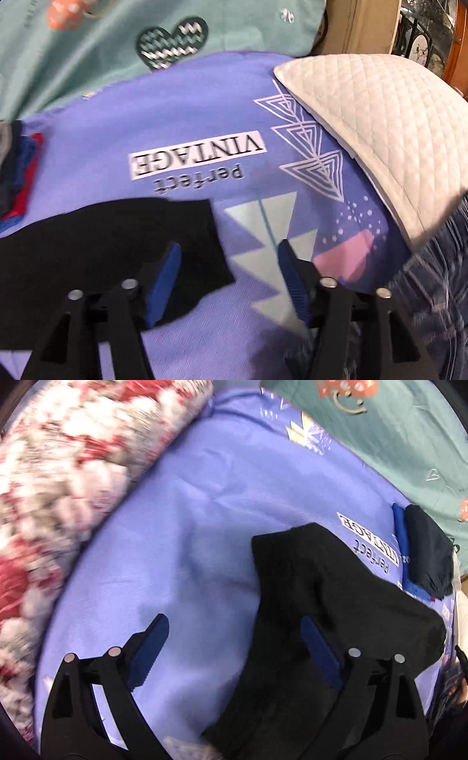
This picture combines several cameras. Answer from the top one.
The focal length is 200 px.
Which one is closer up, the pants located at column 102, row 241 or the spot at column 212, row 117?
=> That's the pants located at column 102, row 241.
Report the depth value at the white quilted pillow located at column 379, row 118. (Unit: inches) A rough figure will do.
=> Maybe 7in.
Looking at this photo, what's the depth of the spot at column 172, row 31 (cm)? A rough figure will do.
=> I'd say 30cm.
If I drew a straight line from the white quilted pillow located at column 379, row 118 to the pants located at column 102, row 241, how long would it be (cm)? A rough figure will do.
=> About 35cm apart.
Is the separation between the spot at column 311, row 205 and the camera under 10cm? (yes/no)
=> No.
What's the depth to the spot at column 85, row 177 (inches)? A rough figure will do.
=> The depth is 8in.
